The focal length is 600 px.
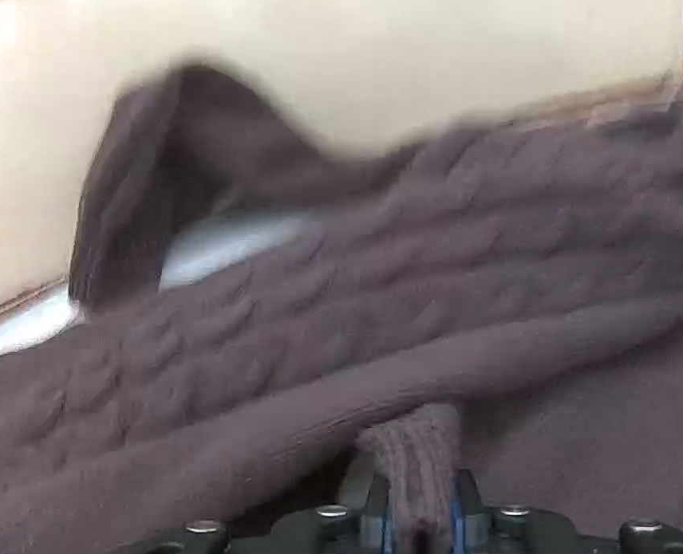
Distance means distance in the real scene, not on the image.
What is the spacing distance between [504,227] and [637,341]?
83mm

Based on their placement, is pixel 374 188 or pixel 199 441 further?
pixel 374 188

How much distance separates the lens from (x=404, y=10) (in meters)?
0.477

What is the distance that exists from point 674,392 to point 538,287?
0.264 feet

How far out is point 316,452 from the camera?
21.3 cm

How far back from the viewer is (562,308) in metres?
0.258

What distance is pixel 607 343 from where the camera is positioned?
0.249 m

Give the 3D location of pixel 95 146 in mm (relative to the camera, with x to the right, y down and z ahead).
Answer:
(-194, -108, 435)

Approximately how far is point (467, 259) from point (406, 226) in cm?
3.5

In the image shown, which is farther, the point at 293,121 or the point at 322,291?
the point at 293,121

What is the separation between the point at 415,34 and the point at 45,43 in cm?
30.3

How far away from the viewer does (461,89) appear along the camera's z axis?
20.96 inches

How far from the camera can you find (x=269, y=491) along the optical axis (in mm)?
210

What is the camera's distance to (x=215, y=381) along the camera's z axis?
0.846 feet

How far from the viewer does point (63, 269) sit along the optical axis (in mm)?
465

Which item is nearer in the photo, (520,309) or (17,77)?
(520,309)

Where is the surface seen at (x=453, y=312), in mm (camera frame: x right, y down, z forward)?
(50, 15, 263)

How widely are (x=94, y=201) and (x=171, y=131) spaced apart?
0.074 m

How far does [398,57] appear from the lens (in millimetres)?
497

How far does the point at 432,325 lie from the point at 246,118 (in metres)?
0.264

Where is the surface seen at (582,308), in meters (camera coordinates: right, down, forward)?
(0.110, 0.012, 0.258)
